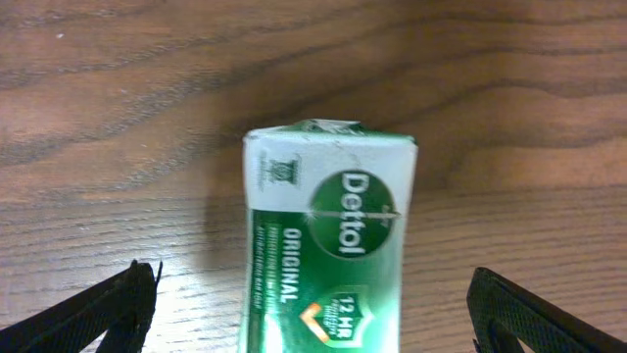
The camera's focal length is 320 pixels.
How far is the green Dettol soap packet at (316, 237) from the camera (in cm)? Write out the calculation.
Actual size ≈ 4.8 cm
Endpoints: (248, 235), (402, 240)
Apparent size = sqrt((402 - 248)^2 + (240 - 235)^2) = 154 px
Depth = focal length * actual size / apparent size = 320 * 4.8 / 154 = 10.0 cm
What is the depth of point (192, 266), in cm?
12.4
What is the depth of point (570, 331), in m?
0.061
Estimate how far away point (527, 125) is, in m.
0.131
